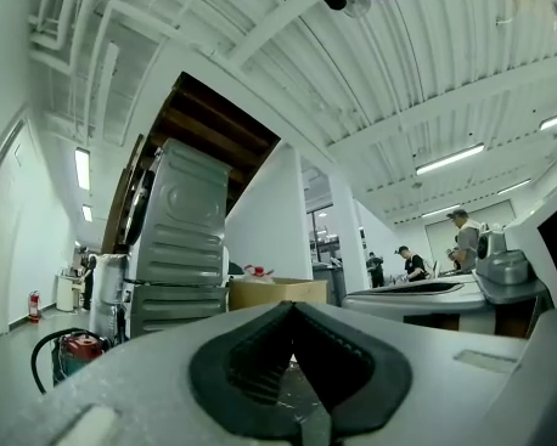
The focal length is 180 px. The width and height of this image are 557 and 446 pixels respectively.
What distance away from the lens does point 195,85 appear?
1337 mm

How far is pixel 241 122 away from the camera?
174.2 cm

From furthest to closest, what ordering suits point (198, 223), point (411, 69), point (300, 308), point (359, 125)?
point (359, 125) → point (411, 69) → point (198, 223) → point (300, 308)

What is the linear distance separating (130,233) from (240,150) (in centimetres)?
148.3

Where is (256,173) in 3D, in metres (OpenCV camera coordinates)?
(-0.275, -0.602, 2.155)

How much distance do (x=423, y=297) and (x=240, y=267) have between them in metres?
1.937

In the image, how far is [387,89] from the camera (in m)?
1.449

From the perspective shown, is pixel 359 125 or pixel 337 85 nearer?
pixel 337 85

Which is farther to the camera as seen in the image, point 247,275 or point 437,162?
point 437,162

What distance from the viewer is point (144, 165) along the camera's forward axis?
60.82 inches

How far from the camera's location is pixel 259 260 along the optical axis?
6.362ft

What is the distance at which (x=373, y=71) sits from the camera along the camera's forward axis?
4.196ft

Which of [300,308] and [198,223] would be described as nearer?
[300,308]

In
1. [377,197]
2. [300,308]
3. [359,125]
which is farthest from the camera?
[377,197]

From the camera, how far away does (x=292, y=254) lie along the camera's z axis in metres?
1.702

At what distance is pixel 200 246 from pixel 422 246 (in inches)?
217.27

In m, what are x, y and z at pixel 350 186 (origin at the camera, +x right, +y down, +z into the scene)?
(1.249, -0.628, 2.984)

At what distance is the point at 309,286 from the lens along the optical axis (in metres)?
1.191

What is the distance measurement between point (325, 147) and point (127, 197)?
240.0 cm

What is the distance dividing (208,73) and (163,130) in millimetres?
726

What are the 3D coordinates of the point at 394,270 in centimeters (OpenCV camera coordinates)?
(321.9, 135.9, 450.9)

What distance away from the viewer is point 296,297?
1068 mm

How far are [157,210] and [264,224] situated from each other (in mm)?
1264
